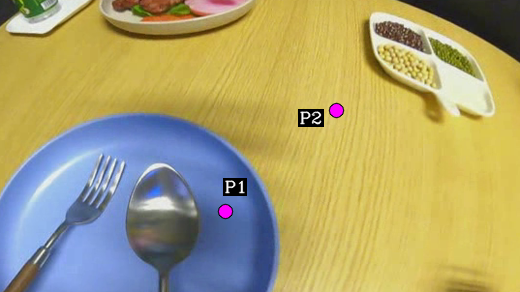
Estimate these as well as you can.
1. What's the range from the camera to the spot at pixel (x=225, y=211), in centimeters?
20.2
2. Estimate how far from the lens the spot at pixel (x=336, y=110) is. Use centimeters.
27.5
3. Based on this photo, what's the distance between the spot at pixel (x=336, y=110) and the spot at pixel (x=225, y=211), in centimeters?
14.5
